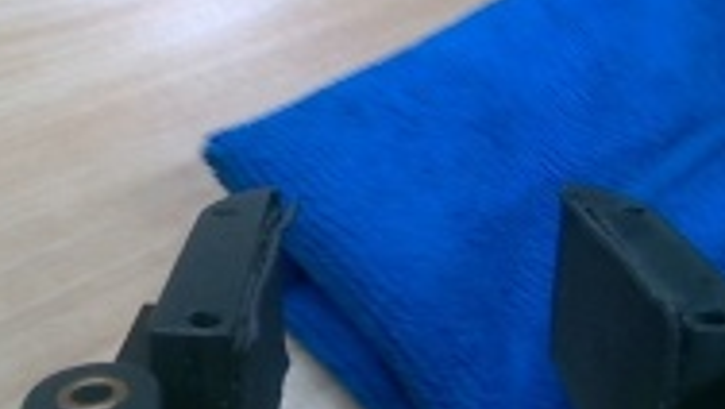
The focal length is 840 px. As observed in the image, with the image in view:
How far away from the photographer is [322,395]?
0.495 feet

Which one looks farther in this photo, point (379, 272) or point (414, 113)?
point (414, 113)

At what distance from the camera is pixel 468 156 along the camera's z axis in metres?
0.160

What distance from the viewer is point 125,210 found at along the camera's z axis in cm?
17.0

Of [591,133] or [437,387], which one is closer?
[437,387]

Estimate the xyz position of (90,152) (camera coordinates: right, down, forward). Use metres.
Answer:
(-0.059, -0.011, 0.179)

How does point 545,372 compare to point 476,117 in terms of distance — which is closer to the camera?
point 545,372

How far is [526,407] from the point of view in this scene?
0.133m

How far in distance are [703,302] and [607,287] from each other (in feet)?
0.045

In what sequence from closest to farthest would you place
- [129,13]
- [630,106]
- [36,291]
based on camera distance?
[36,291], [630,106], [129,13]

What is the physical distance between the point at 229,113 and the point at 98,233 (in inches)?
1.70

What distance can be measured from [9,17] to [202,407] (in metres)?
0.161

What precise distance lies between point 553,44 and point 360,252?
75mm

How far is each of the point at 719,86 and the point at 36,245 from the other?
14.9 cm

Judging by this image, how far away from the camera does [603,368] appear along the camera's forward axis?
0.089 metres

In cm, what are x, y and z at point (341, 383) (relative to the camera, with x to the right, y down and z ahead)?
(-0.4, 3.3, 15.2)

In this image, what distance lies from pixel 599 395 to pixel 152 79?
0.452ft

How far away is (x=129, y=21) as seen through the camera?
0.677ft

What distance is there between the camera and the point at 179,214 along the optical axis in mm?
172

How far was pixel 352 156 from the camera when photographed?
0.499 ft

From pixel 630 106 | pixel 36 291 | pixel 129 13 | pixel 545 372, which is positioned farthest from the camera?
pixel 129 13

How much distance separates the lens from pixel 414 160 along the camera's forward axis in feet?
0.512

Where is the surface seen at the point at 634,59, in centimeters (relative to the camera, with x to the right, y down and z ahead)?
(5.9, -3.2, 18.5)
